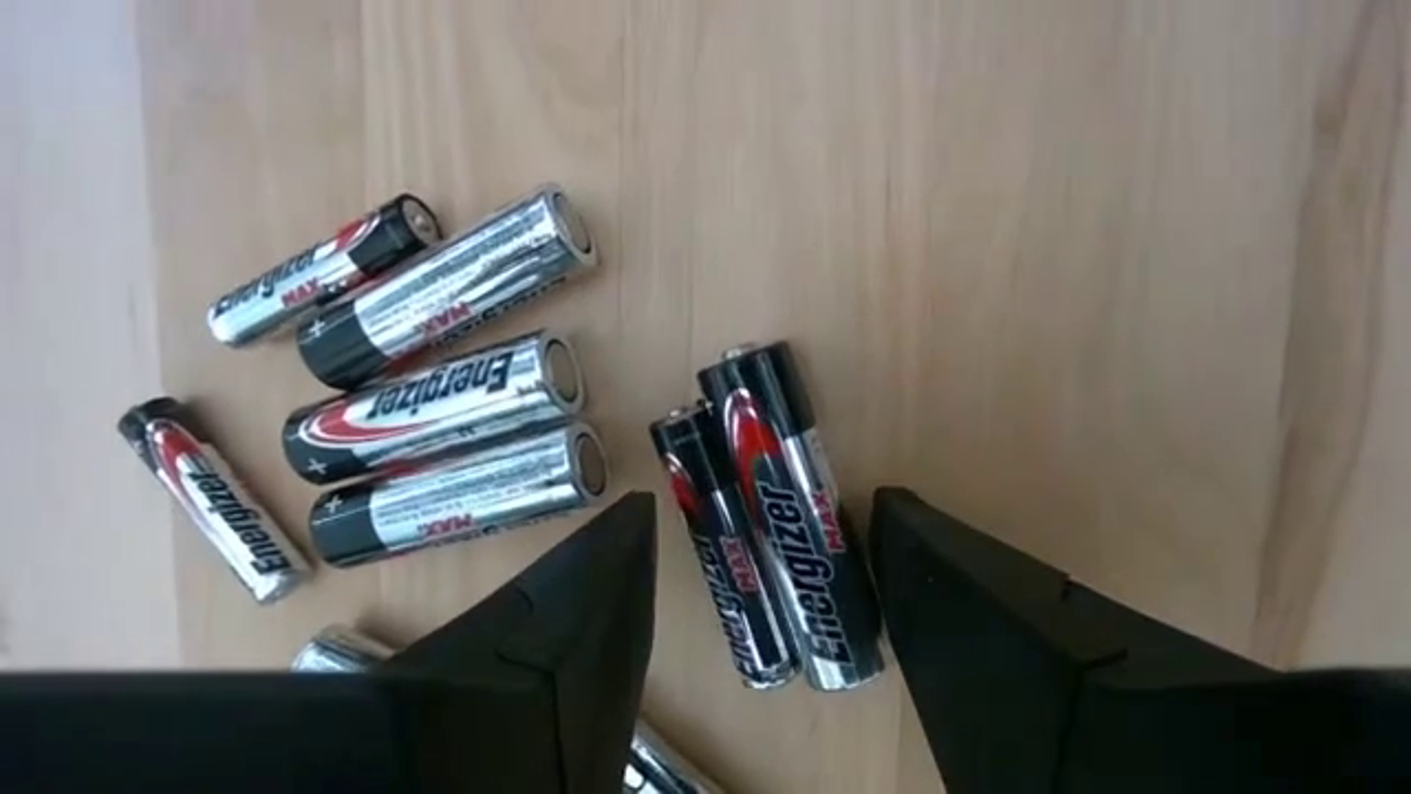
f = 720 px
- the small battery seen at (525, 250)_width: 1.2 cm.
- the shiny metallic battery seen at (501, 389) est. width: 1.3 cm.
- depth reading for the small battery seen at (525, 250): 10.3 cm.
- range to the shiny metallic battery seen at (501, 389): 10.4 cm.
